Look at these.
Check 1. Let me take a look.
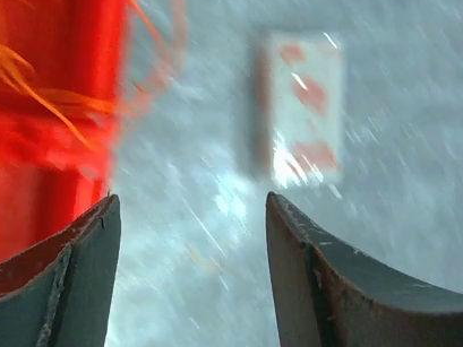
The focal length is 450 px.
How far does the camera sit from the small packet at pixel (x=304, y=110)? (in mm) 339 millimetres
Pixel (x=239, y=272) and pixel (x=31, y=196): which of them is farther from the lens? pixel (x=239, y=272)
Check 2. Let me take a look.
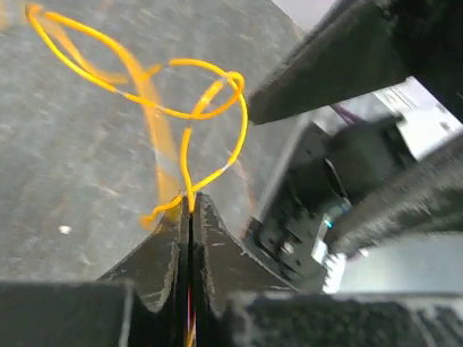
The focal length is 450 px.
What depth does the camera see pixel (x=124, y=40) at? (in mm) 479 millimetres
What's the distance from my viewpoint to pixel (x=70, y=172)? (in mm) 394 millimetres
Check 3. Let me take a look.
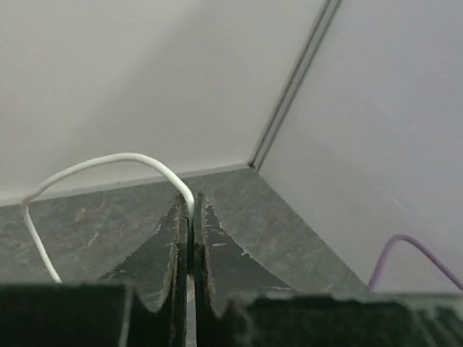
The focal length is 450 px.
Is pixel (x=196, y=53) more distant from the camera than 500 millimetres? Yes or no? yes
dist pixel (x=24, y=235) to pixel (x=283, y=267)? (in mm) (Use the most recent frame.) 494 millimetres
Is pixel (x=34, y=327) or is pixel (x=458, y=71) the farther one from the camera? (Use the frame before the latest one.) pixel (x=458, y=71)
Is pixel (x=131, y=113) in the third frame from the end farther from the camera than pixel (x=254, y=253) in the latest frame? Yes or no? no
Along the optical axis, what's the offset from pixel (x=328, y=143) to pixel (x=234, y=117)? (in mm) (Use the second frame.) 76 millimetres
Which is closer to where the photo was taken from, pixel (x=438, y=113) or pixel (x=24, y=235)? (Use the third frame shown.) pixel (x=24, y=235)
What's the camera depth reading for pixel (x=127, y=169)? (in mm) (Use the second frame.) 426 millimetres
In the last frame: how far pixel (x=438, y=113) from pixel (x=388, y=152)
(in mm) 127 millimetres
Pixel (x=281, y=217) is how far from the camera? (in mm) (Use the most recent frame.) 1038 millimetres
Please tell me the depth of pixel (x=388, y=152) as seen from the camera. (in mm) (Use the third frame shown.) 933 millimetres
